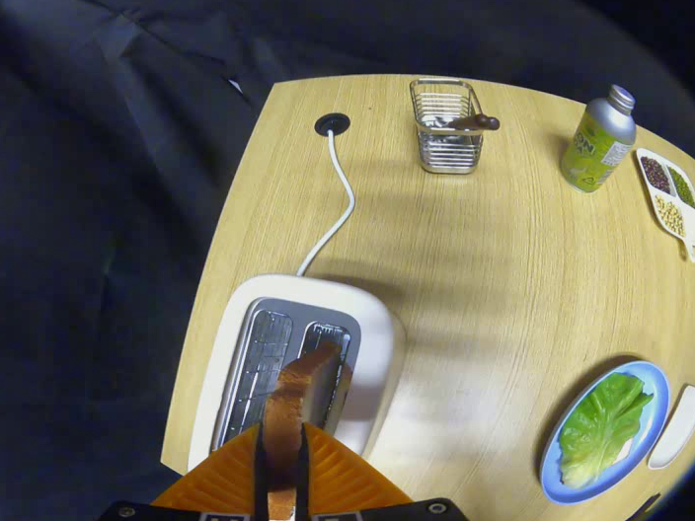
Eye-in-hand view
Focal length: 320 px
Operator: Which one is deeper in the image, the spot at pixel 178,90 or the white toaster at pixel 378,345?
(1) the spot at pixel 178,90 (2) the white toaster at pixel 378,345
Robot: 1
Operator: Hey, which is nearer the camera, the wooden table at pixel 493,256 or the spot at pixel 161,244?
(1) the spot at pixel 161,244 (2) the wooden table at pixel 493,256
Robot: 2
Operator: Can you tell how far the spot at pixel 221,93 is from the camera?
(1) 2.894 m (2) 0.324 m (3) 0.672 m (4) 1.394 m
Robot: 3
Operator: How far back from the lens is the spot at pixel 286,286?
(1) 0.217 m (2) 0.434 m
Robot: 1
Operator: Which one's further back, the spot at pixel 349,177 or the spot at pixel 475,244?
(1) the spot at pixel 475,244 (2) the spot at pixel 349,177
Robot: 2
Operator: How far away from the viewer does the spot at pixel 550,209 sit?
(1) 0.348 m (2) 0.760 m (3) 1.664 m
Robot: 1
